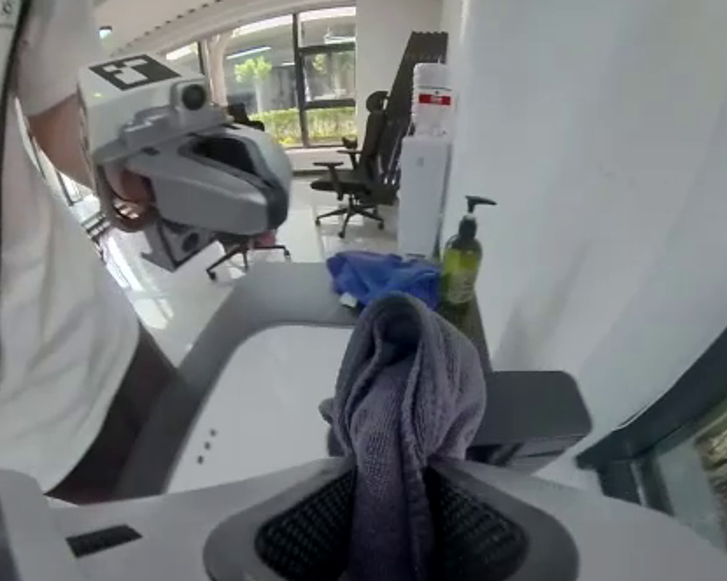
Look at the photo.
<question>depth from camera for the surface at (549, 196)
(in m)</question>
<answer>Around 0.374 m.</answer>
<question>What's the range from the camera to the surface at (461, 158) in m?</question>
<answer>I'd say 1.196 m.</answer>
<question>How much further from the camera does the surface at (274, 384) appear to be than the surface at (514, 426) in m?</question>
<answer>Depth difference is 0.261 m.</answer>
